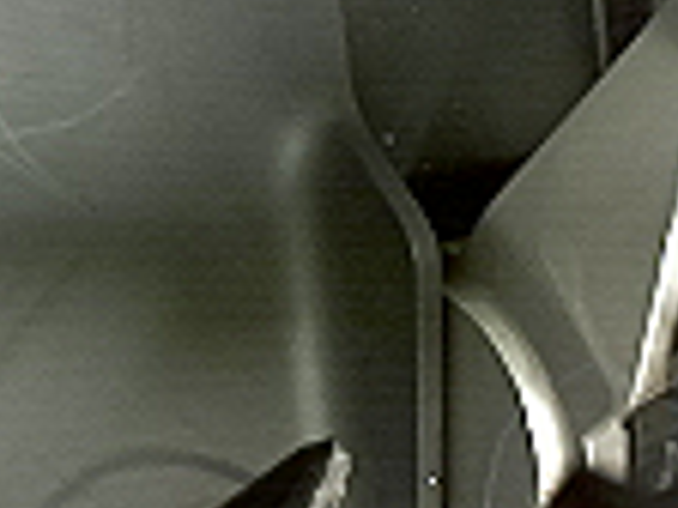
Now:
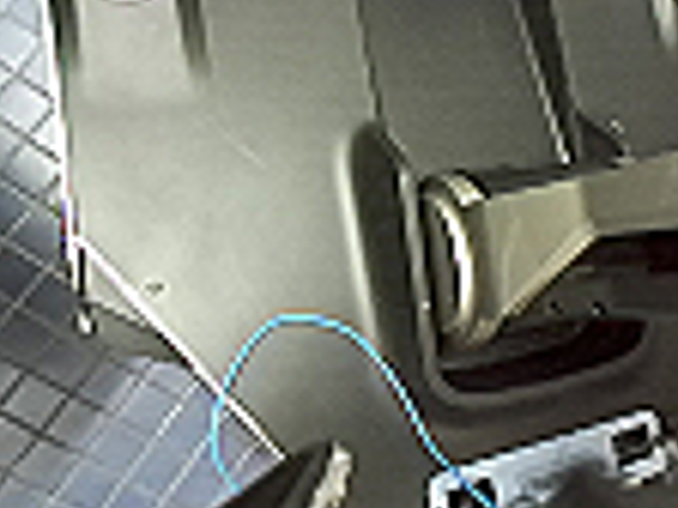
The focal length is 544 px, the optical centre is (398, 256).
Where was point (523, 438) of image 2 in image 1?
out of view
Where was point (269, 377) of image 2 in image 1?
out of view
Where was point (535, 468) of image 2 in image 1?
out of view
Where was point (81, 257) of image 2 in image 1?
out of view
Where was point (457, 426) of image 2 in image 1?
out of view
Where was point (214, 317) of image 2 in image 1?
out of view
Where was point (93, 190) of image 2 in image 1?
out of view
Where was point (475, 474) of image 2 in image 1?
out of view
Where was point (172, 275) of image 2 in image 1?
out of view
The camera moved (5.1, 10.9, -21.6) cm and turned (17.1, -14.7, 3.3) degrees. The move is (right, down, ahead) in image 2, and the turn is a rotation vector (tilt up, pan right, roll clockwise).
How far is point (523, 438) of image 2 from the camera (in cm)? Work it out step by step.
Same point in image 1: out of view, so can't triangulate
Depth ≈ 43.4 cm
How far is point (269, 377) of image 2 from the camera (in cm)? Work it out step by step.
Same point in image 1: out of view, so can't triangulate
Depth ≈ 37.9 cm
